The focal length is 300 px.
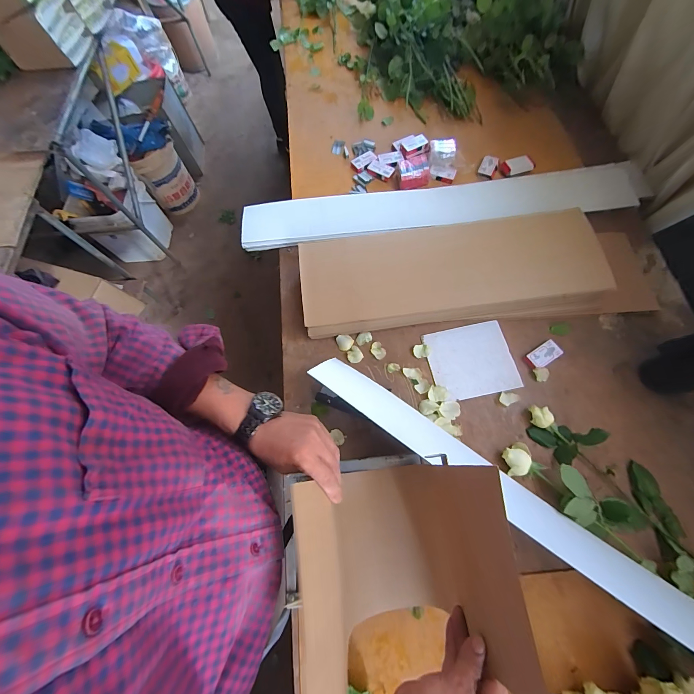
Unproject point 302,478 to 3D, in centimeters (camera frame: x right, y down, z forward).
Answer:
(-8.3, 24.7, 55.4)

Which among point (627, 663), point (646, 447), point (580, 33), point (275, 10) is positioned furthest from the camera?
point (275, 10)

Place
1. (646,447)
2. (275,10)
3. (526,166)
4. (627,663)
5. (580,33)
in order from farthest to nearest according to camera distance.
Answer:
1. (275,10)
2. (580,33)
3. (526,166)
4. (646,447)
5. (627,663)

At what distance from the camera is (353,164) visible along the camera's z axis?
81.8 cm

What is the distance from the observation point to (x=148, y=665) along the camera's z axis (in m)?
0.185

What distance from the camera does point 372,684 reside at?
45.7cm

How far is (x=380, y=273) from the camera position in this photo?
0.662 m

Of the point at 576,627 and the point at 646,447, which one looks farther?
the point at 646,447

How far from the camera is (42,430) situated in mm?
166

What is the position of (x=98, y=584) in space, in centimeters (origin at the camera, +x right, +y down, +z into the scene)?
(-13.4, 12.8, 15.9)

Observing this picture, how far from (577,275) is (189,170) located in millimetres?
1882

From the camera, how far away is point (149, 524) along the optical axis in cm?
20.1

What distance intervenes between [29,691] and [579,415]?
743mm

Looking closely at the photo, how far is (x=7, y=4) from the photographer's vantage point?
0.846 m

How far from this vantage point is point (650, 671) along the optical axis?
43.8 cm

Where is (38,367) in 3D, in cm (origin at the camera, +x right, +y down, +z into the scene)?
(-20.0, 1.3, 19.1)

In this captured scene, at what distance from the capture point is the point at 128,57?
1399 mm

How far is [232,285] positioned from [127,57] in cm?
116.4

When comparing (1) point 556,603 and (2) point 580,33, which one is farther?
(2) point 580,33

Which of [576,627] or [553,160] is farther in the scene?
[553,160]

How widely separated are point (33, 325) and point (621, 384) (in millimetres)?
880

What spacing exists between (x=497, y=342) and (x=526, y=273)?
151 mm

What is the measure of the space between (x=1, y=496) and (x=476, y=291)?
2.200 ft
